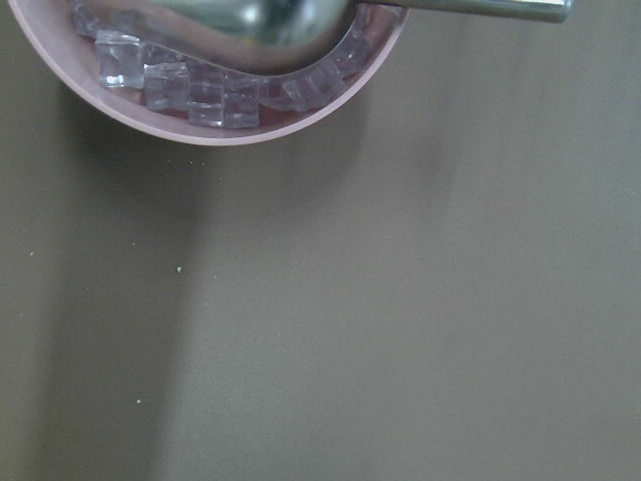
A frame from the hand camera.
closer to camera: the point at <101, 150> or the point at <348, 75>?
The point at <348, 75>.
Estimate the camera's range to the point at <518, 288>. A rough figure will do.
34 centimeters.
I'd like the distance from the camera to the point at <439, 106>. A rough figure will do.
33 centimeters.
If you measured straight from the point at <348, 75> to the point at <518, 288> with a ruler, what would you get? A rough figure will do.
20 centimeters.
